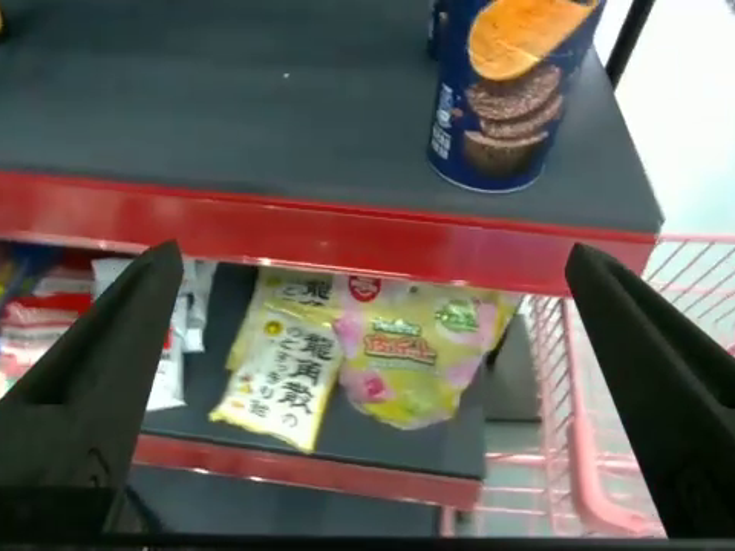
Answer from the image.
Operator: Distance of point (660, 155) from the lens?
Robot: Around 1931 millimeters
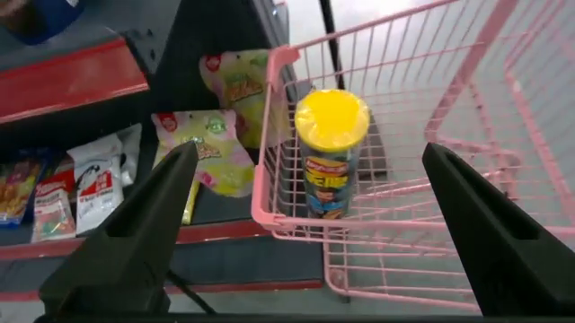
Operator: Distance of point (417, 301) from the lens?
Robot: Around 777 millimeters
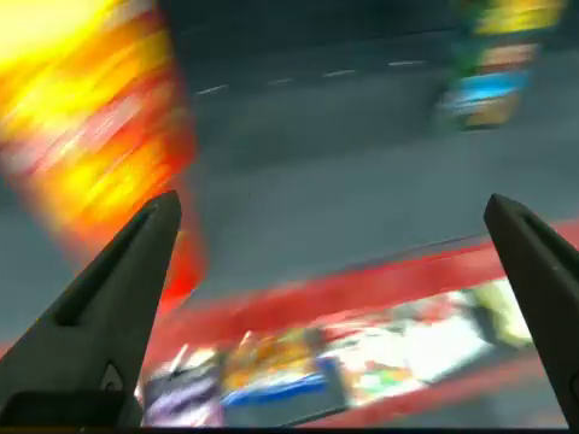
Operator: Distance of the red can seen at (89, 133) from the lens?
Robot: Around 193 millimeters
